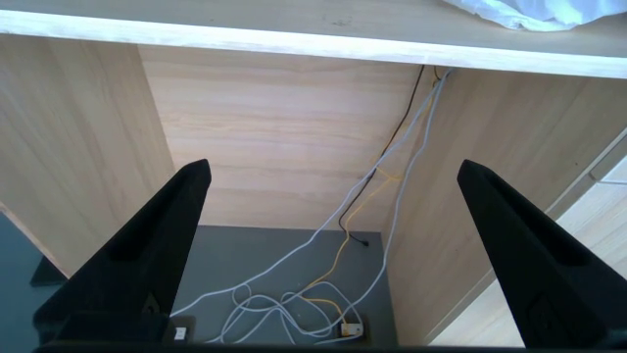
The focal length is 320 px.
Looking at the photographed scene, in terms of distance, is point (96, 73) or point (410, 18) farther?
point (96, 73)

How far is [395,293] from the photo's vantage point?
1066 mm

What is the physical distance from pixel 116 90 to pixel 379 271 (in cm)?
93.9

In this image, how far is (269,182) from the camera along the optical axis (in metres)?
1.061

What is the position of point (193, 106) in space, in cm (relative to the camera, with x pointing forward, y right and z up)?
(85.9, -32.4, 20.6)

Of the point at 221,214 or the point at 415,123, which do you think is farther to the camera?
the point at 221,214

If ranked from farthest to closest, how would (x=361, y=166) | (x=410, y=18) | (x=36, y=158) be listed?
1. (x=361, y=166)
2. (x=36, y=158)
3. (x=410, y=18)

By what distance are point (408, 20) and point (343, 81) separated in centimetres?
53.2

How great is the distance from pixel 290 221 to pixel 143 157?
55.5 cm

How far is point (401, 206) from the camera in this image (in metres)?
1.043

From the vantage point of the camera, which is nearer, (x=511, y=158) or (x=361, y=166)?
(x=511, y=158)

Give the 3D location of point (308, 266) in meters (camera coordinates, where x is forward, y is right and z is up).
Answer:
(1.145, -0.029, -0.285)

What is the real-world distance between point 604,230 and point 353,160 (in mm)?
628

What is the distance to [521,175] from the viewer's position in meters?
0.525

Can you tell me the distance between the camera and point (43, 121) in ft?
1.636

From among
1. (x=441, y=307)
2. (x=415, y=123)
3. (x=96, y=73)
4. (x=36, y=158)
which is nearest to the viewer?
(x=36, y=158)

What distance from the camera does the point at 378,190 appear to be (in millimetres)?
1088

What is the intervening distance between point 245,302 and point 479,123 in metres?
0.853

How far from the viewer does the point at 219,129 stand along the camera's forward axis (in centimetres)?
91.2

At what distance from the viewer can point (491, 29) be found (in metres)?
0.293

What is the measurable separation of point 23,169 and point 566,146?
0.763 meters

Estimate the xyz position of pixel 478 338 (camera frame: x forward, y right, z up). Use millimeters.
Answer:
(784, 385, -367)

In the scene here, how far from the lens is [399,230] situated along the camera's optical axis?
3.432 ft
